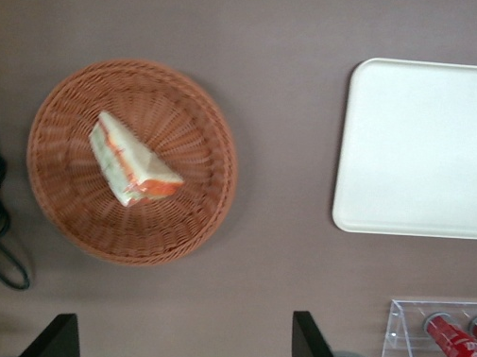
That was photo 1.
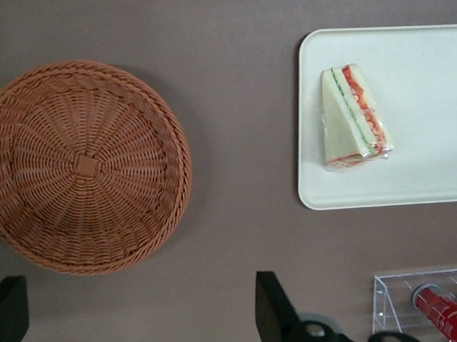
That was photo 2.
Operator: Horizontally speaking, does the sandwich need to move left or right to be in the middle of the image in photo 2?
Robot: left
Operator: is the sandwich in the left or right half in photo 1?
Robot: left
